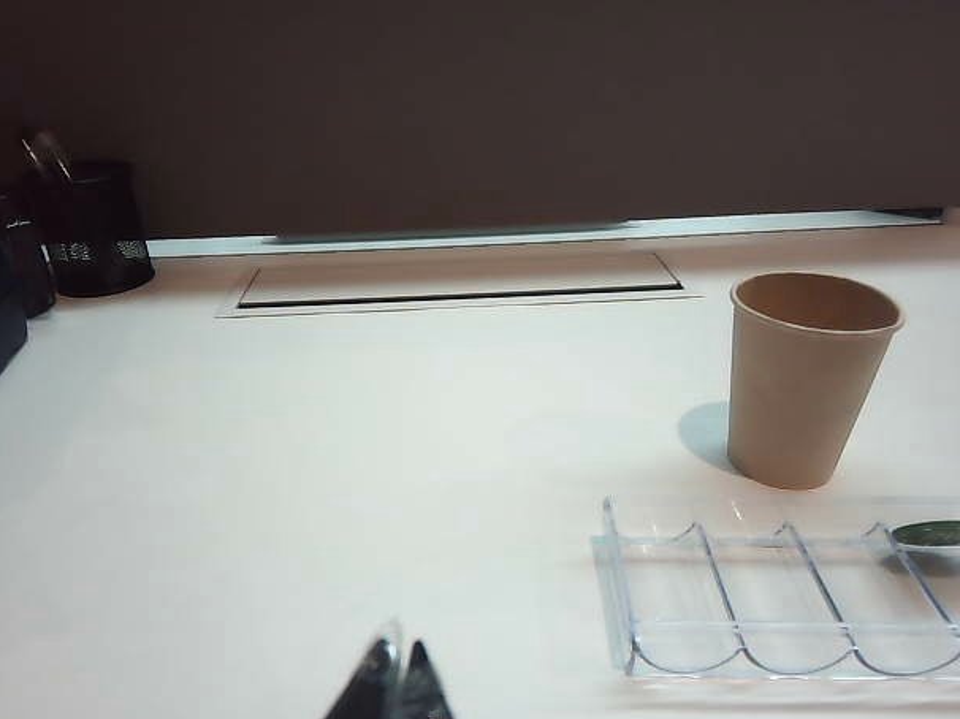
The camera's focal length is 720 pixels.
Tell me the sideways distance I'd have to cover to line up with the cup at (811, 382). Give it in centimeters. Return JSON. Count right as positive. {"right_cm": 16.7}
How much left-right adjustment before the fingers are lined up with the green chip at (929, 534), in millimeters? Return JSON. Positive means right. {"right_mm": 208}
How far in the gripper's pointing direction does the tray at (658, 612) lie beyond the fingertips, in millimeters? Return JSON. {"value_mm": 150}
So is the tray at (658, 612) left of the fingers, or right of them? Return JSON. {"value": "right"}
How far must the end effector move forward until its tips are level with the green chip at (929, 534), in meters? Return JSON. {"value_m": 0.179}
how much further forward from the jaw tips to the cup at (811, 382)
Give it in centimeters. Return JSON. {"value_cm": 23.0}
